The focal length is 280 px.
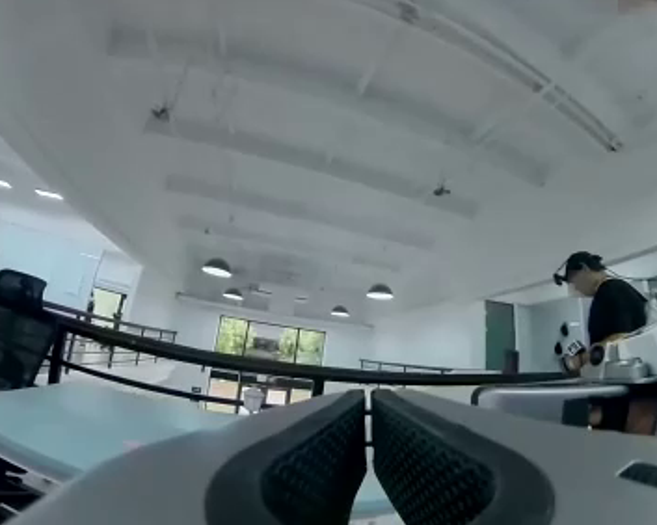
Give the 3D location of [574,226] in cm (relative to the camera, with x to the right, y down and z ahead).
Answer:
(345.5, -50.3, 309.0)

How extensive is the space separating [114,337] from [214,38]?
2.639 meters

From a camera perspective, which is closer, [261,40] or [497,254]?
[261,40]

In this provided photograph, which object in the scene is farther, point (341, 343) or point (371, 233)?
point (341, 343)

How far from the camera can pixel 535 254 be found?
3.663 metres

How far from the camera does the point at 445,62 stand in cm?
203.9

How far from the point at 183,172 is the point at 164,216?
121.3cm

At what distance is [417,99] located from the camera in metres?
2.543

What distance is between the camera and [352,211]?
198.74 inches

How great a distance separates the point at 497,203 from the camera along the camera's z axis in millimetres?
4072

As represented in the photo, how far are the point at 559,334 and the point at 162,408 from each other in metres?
5.810

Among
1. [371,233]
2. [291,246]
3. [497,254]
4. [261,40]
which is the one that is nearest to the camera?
[261,40]

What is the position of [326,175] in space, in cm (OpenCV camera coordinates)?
(-4.1, -129.7, 410.4)

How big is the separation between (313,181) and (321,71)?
2004mm

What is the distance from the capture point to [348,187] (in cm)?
433.3

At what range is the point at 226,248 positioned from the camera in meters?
6.784

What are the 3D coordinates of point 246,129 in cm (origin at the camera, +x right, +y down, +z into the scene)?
(-110.9, -174.4, 347.6)

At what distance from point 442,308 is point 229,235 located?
15.623ft

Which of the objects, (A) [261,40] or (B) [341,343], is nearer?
(A) [261,40]

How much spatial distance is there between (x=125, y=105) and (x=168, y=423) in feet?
12.781

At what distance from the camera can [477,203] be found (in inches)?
162.70

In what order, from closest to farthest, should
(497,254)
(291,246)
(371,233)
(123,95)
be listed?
1. (123,95)
2. (497,254)
3. (371,233)
4. (291,246)

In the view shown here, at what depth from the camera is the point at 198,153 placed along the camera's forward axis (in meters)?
4.032
